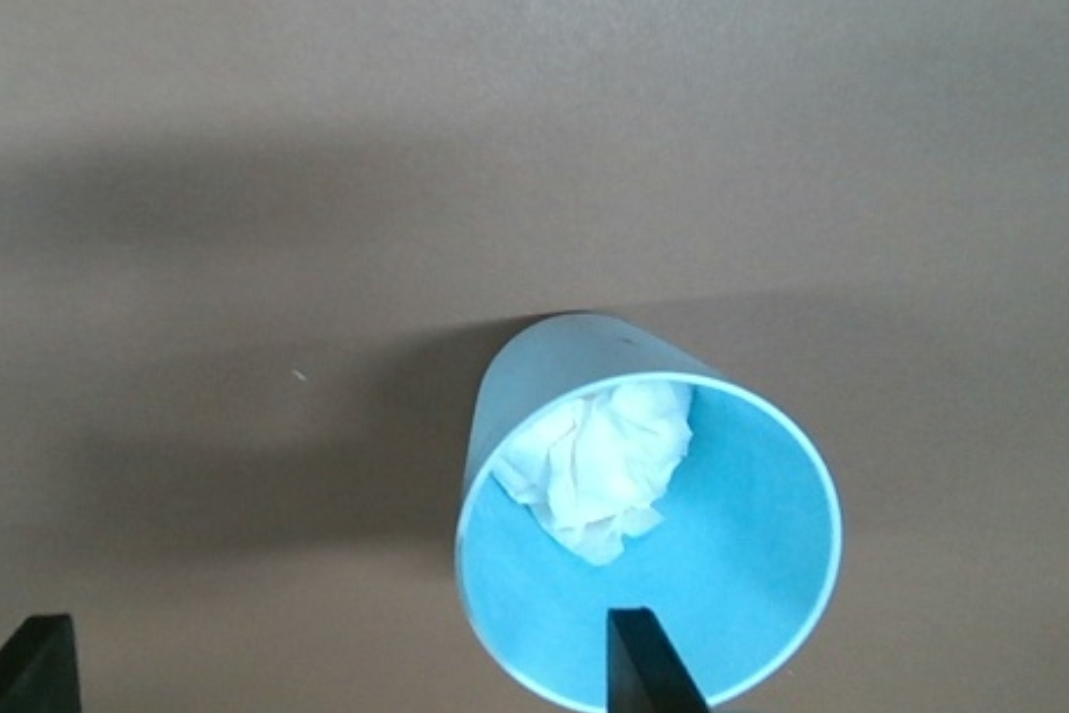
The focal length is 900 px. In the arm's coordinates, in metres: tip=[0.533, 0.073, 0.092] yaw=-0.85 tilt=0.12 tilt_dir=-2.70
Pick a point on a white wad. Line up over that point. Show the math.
White wad: pixel (650, 513)
Where the gripper would land: (372, 432)
Gap right in the picture: about 0.072 m
Gap up in the picture: about -0.013 m
Picture right, in the arm's axes = (cos(yaw), sin(yaw)) = (cos(-0.85), sin(-0.85)) = (0.660, -0.751)
Picture up, in the arm's axes = (-sin(yaw), cos(yaw)) = (0.751, 0.660)
Move = gap right * picture right + gap up * picture up = 0.072 * (0.660, -0.751) + (-0.013) * (0.751, 0.660) = (0.038, -0.063) m
Goal = tip + move = (0.533, 0.073) + (0.038, -0.063) = (0.571, 0.010) m
Distance to move = sqrt(0.038^2 + (-0.063)^2) = 0.074 m
Lined up already (within 0.02 m)? 0.074 >= 0.02, so no
